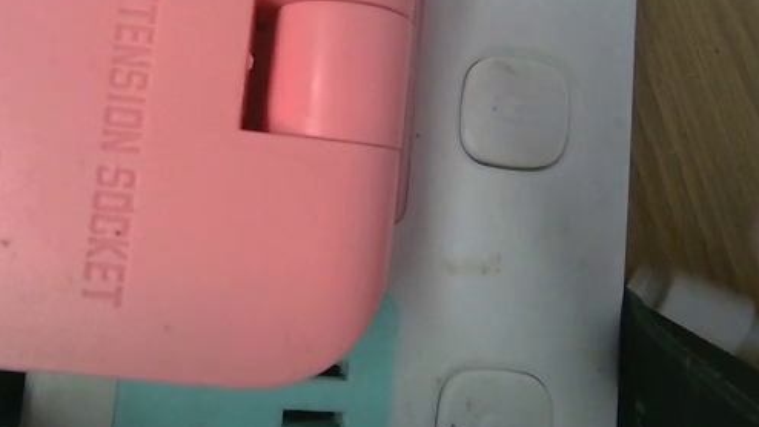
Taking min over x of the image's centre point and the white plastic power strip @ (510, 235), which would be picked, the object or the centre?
the centre
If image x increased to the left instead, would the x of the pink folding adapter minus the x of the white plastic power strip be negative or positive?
positive
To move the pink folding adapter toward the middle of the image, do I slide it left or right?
right
